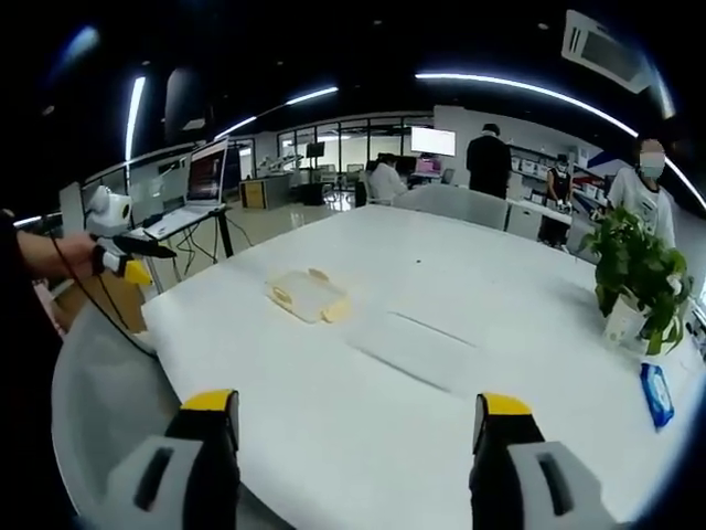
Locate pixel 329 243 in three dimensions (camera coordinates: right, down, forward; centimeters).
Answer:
(-8.0, -12.5, 72.3)

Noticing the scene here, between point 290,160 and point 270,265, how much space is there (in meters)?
5.596

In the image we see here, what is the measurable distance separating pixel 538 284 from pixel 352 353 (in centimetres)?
55.4

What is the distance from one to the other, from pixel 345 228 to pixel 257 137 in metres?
6.564

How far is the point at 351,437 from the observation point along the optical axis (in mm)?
217

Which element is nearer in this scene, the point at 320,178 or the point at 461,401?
the point at 461,401

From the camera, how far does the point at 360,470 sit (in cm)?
18.1

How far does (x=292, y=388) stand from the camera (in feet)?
0.903

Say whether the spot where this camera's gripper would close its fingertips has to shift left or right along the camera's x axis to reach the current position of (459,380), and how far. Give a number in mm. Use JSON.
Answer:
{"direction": "right", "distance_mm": 134}

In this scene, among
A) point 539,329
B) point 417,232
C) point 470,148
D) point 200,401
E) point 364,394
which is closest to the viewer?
point 200,401

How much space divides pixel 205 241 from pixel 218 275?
343.7 cm

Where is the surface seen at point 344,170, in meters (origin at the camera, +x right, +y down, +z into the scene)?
(-0.256, -2.909, 5.501)

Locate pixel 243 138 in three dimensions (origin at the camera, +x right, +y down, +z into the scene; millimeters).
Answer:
(-3221, -4185, 5196)

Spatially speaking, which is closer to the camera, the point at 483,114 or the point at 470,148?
the point at 470,148

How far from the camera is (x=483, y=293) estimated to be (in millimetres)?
467

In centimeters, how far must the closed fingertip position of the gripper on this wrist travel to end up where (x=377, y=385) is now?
17.3

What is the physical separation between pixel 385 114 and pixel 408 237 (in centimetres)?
575.0

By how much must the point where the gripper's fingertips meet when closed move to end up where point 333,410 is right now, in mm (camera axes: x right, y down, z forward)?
(-36, 97, 122)

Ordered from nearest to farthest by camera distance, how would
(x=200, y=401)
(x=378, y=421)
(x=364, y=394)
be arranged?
(x=200, y=401) → (x=378, y=421) → (x=364, y=394)

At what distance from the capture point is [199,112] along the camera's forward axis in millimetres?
3235

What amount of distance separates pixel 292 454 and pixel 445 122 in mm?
5619

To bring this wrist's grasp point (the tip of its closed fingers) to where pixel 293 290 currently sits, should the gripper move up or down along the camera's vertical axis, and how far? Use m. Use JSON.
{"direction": "up", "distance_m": 0.039}

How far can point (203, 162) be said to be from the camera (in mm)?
656

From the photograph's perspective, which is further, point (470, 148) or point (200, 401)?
point (470, 148)

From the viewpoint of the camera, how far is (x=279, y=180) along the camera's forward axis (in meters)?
4.784

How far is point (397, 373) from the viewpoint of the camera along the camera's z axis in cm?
29.8

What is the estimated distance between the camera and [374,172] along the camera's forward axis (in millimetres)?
2456
